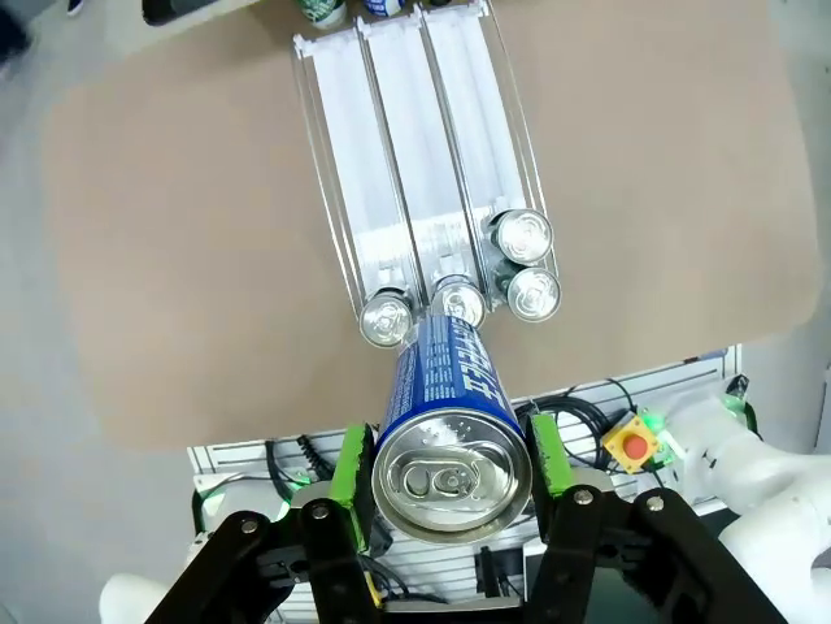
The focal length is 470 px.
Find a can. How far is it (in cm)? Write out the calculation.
Location: (457, 298)
Edges: (436, 290), (484, 306)
Span in the image = √((484 − 436)² + (306 − 290)²) = 51 px
True span ≈ 4.8 cm
Distance from the camera = focal length × true span / span in the image = 470 × 4.8 / 51 = 44.2 cm
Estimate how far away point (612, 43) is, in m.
0.502
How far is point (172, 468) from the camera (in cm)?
162.8
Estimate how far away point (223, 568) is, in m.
0.088
